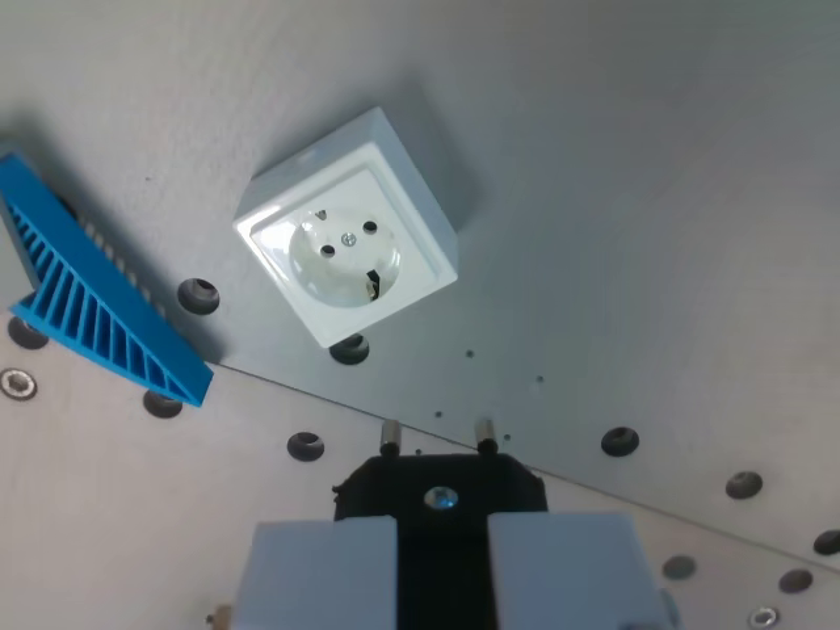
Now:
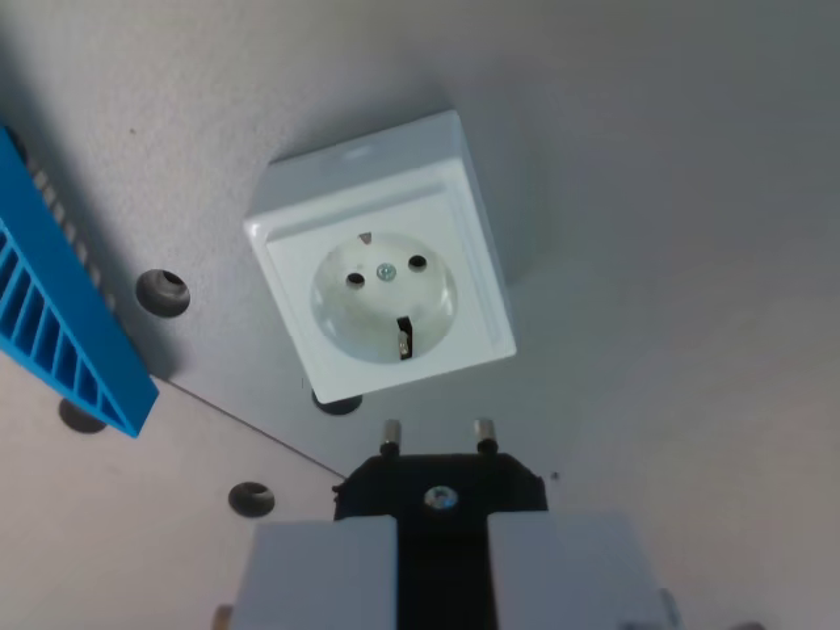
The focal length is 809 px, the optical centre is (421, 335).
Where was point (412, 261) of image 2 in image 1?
[366, 227]
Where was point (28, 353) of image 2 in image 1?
[107, 357]
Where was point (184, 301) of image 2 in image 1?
[216, 299]
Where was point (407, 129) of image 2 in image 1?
[343, 129]
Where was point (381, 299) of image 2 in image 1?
[351, 261]
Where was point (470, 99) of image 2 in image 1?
[386, 94]
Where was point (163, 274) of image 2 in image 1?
[197, 282]
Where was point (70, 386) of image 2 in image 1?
[143, 376]
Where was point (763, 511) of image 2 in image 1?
[722, 373]
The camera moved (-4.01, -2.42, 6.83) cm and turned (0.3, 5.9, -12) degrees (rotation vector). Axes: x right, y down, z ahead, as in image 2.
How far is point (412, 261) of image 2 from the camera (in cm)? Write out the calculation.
Match in image 1: (366, 227)
Lens distortion: small
Without the rotation = (366, 227) rotated by (-0.3, -5.9, 12) degrees = (306, 212)
Disparity in x = 306 − 412 = -106 px
Pixels from centre = 306 − 421 = -115 px
Depth = (focal length × move right − pixels from centre × move ahead) / disparity = (809 × (-4.01) − (-115) × 6.83) / (-106) = (-3244.09 − (-785.45)) / (-106) = -2458.64 / (-106) = 23.2 cm
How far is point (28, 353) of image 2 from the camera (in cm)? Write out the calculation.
Match in image 1: (107, 357)
Lens distortion: small
Without the rotation = (107, 357) rotated by (-0.3, -5.9, 12) degrees = (9, 285)
Disparity in y = 285 − 353 = -68 px
Pixels from centre = 285 − 335 = -50 px
Depth = (focal length × move down − pixels from centre × move ahead) / disparity = (809 × (-2.42) − (-50) × 6.83) / (-68) = (-1957.78 − (-341.5)) / (-68) = -1616.28 / (-68) = 23.8 cm
